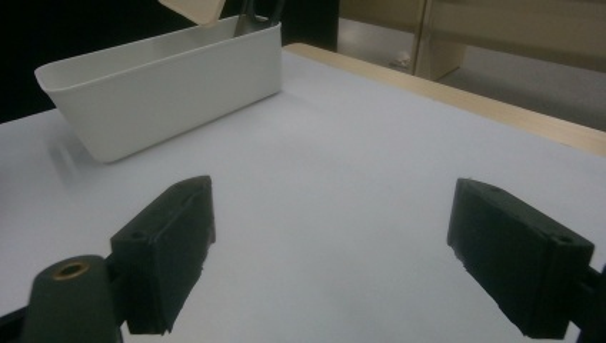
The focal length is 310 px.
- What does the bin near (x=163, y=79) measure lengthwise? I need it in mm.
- Roughly 256 mm
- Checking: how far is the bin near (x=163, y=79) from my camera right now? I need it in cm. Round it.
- Roughly 34 cm
